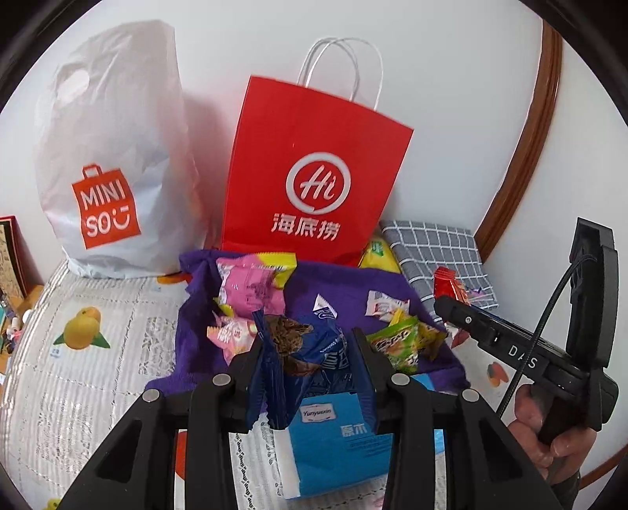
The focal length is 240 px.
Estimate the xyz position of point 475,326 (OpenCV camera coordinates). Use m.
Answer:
(0.115, 0.038, 0.136)

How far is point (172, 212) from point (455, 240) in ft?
1.948

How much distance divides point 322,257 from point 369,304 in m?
0.103

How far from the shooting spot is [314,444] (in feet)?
0.447

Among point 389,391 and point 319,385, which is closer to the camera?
point 389,391

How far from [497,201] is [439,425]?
72.8cm

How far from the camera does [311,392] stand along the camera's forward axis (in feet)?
0.350

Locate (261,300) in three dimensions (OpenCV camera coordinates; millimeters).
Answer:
(-50, 29, 248)

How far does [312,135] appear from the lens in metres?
0.250

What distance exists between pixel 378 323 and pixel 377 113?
0.960 feet

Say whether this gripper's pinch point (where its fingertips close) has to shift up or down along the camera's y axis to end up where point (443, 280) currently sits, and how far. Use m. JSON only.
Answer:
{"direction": "up", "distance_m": 0.028}

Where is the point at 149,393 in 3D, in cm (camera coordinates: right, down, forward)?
(-5.6, 4.2, 6.3)

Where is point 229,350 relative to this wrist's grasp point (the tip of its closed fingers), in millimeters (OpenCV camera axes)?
(-71, 35, 68)

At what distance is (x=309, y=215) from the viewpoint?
32.0 centimetres

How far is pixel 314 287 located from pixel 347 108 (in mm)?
256

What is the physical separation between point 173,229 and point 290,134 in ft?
0.589

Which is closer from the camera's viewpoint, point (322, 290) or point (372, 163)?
point (372, 163)

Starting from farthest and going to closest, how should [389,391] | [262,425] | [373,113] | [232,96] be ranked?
[232,96]
[373,113]
[262,425]
[389,391]

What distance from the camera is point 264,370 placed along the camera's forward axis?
97 millimetres

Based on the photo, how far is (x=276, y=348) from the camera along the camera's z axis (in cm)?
10.6

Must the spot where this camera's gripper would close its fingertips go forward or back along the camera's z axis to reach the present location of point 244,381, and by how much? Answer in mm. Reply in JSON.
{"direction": "back", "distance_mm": 54}

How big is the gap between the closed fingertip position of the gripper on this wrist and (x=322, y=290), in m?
0.238

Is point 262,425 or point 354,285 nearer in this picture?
point 262,425

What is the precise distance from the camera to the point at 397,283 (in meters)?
0.399

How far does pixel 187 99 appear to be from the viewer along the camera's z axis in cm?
25.4

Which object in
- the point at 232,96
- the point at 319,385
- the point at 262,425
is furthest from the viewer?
the point at 232,96

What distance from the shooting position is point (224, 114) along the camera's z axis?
0.288 meters
